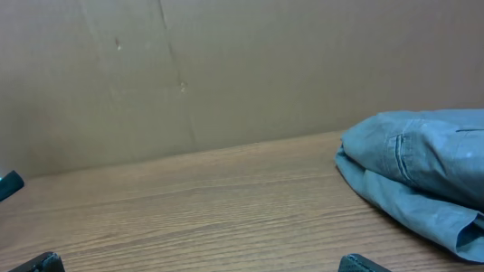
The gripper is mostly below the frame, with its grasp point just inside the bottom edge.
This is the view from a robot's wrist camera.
Question: Measure the gap from the fingertips to the grey cloth @ (x=414, y=154). Give it in inches. Digits only.
Answer: 12.8

